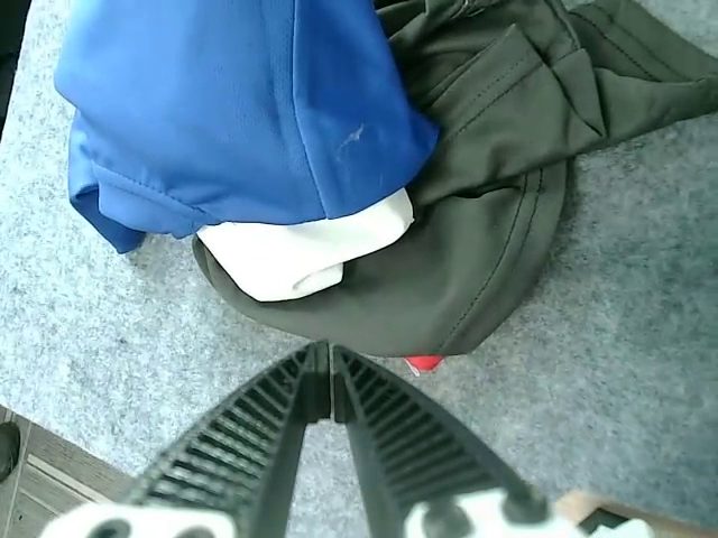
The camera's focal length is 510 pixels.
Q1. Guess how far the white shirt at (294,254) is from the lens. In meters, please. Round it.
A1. 0.22

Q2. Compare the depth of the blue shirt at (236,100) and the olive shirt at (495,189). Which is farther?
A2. olive shirt

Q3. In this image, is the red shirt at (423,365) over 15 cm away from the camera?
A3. Yes

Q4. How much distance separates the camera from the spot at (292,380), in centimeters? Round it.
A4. 11

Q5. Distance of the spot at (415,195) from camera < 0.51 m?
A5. Yes

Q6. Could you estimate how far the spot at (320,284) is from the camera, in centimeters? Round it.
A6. 23

